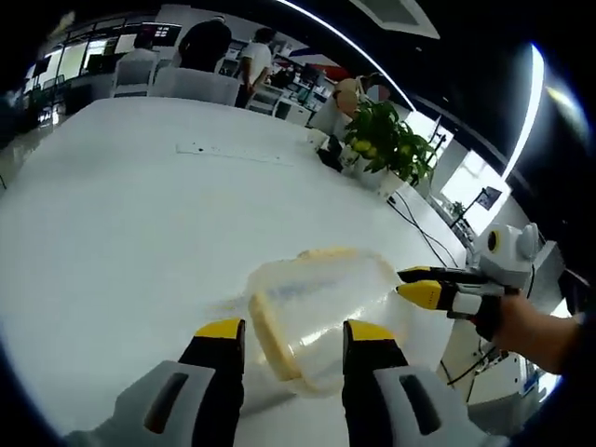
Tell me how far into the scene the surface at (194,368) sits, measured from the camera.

5.3cm

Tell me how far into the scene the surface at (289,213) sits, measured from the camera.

33.4cm

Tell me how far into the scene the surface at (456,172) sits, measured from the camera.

358.1cm

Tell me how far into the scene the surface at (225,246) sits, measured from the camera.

22.6cm

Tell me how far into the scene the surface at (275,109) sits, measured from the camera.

279.2cm

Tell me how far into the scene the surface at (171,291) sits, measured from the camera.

15.5cm

